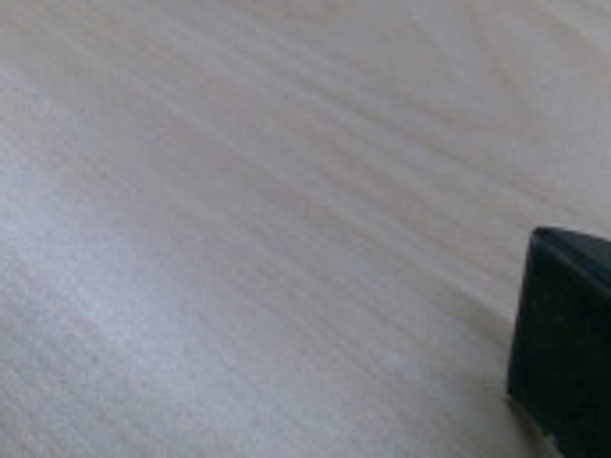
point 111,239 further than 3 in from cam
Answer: Yes
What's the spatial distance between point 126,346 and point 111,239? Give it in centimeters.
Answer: 1.7 cm
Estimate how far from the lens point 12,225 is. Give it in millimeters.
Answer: 109 mm
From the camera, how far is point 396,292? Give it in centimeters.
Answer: 11.3 cm
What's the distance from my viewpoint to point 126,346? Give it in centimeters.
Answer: 10.3 cm
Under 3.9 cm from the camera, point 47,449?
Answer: No
